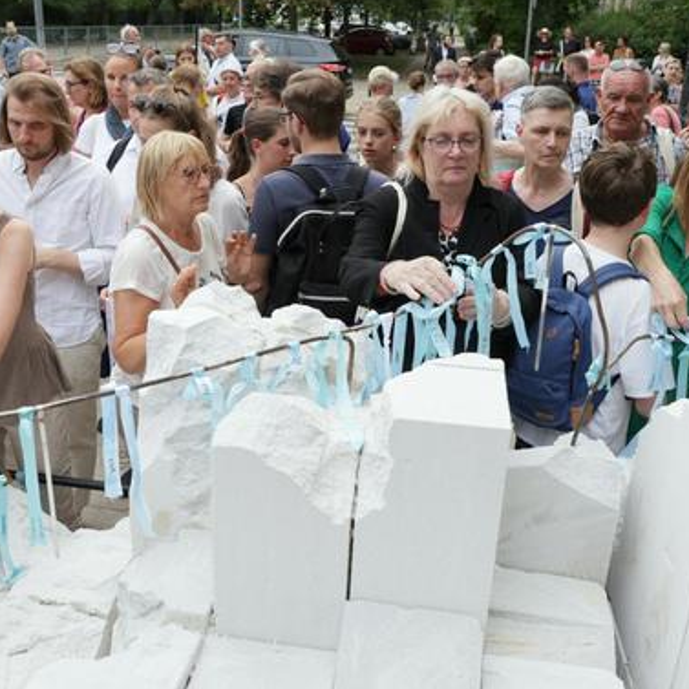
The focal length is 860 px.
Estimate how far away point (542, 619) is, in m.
1.774
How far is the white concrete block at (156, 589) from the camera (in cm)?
184.7
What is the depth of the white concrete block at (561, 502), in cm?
188.0
